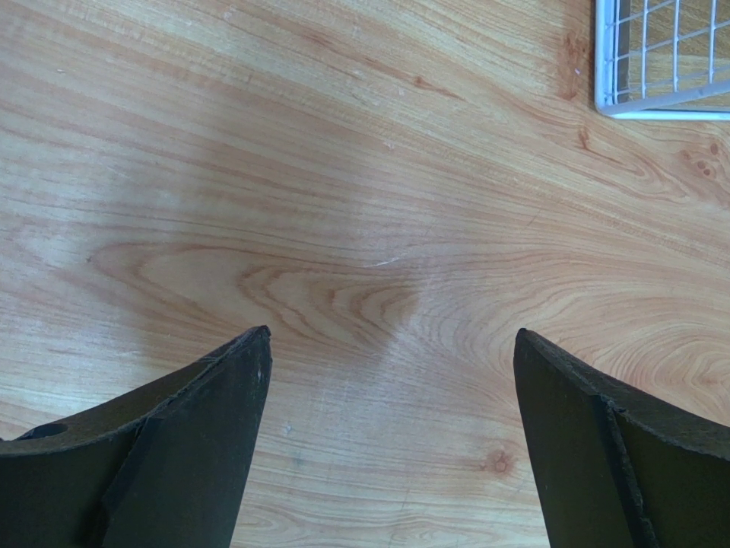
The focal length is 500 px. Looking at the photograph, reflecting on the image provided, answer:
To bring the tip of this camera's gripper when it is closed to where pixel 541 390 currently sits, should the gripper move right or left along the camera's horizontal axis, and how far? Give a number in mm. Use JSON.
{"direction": "right", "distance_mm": 36}

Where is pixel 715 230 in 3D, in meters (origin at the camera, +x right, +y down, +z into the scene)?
(0.172, -0.021, 0.231)

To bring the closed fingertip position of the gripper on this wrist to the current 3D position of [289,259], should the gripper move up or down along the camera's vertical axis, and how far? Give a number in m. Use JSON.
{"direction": "up", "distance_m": 0.025}

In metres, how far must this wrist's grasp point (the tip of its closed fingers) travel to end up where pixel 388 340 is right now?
0.036

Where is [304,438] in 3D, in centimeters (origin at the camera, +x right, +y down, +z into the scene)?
(-2.2, 6.0, 18.0)

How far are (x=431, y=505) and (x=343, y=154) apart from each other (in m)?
0.145

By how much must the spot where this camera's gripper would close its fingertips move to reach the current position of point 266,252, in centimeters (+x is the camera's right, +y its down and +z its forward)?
(-4.1, -2.8, 1.8)

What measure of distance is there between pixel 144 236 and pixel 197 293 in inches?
0.93

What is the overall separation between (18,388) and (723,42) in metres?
0.307

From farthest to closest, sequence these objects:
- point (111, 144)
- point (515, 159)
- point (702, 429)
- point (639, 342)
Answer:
point (639, 342) > point (515, 159) > point (111, 144) > point (702, 429)

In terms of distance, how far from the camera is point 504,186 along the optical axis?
19.1 cm

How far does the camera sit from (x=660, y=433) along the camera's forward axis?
0.073 m

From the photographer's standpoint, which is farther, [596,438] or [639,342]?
[639,342]

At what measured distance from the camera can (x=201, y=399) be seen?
9.2 centimetres

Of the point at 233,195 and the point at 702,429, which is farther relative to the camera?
the point at 233,195

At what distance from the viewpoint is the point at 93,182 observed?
0.487 ft

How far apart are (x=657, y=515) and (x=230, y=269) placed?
0.133 meters

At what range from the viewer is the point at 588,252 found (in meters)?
0.208

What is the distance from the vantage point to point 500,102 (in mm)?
185

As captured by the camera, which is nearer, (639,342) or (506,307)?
(506,307)

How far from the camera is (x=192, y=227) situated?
158 mm

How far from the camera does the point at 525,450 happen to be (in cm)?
21.4

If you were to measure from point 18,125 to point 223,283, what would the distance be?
0.230ft

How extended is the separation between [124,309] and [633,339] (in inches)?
8.38

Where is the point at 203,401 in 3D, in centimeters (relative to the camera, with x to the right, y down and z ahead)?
(-3.0, 2.4, 9.3)

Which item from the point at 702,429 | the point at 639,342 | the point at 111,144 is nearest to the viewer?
the point at 702,429

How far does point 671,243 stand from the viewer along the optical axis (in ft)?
0.731
